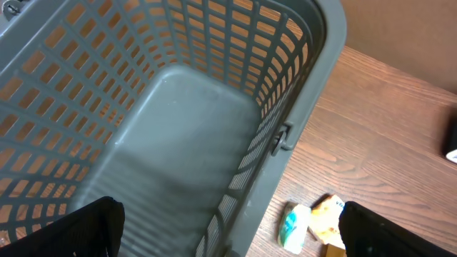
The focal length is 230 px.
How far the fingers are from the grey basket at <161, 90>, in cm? About 43.2 centimeters straight-line.
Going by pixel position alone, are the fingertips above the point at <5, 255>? Yes.
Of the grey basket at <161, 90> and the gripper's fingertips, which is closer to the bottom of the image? The gripper's fingertips are nearer the bottom of the image than the grey basket at <161, 90>.
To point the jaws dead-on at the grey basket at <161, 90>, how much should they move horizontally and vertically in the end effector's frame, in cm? Shift 14.3 centimeters left and 6.9 centimeters down.
